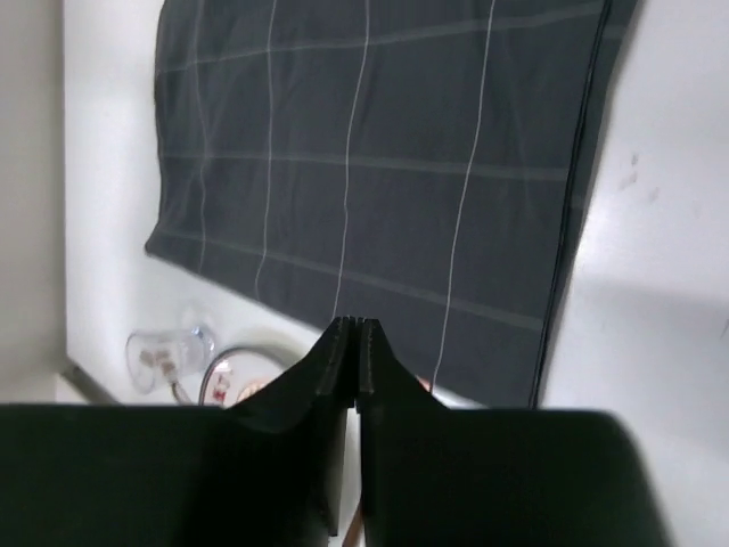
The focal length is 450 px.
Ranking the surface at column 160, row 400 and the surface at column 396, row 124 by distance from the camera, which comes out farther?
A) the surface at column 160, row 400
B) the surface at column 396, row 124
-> A
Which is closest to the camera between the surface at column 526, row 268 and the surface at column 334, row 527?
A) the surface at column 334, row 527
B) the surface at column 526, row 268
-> A
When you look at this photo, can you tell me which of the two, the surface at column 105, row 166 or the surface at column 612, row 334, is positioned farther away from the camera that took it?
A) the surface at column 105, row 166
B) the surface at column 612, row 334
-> A
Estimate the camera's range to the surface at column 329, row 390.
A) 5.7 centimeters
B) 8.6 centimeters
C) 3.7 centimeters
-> B
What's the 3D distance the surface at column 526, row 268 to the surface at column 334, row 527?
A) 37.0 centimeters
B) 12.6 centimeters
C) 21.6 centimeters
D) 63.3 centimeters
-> C
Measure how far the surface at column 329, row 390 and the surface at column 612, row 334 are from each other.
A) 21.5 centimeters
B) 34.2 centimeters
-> A
